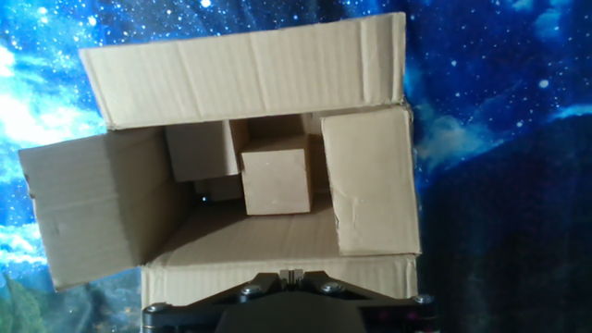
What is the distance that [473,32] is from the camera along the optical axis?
1.232 ft

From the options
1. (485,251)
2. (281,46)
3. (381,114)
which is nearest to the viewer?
(281,46)

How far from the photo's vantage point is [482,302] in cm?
44.3

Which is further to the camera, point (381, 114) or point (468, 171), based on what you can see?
point (468, 171)

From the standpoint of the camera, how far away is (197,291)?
308mm

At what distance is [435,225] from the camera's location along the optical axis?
1.399ft

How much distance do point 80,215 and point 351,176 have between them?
188 millimetres

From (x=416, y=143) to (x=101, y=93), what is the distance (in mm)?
277

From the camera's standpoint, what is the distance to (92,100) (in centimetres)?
43.3

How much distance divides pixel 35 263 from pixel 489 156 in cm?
52.0

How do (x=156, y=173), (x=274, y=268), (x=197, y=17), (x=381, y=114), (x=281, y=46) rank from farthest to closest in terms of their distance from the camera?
(x=197, y=17) > (x=156, y=173) > (x=274, y=268) > (x=381, y=114) > (x=281, y=46)

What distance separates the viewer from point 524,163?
401mm

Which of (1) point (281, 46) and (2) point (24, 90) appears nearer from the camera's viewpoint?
(1) point (281, 46)

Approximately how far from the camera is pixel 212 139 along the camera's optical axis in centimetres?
35.6

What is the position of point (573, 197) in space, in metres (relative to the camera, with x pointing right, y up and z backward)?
(0.265, -0.034, -0.405)

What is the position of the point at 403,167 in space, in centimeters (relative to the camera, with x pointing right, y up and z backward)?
(6.9, -0.4, -27.5)

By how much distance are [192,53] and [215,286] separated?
165mm

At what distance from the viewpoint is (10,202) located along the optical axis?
0.478 metres

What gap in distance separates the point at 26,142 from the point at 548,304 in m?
0.579

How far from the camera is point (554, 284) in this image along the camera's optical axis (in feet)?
1.409

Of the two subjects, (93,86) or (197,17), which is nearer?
(93,86)

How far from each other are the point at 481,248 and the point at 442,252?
0.038m

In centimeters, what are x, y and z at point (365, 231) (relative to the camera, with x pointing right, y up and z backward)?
(4.7, -4.8, -29.1)
